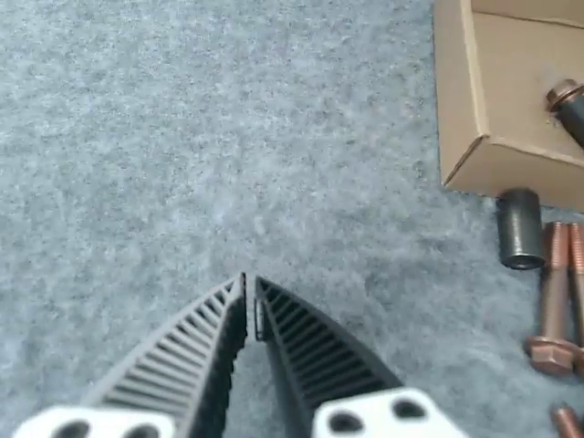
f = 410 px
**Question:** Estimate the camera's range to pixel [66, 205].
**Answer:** 19.2 centimeters

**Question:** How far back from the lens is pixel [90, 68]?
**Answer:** 23.1 centimeters

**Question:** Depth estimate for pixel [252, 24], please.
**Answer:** 25.8 centimeters

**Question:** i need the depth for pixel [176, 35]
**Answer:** 24.8 centimeters

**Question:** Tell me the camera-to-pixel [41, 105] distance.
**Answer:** 21.7 centimeters

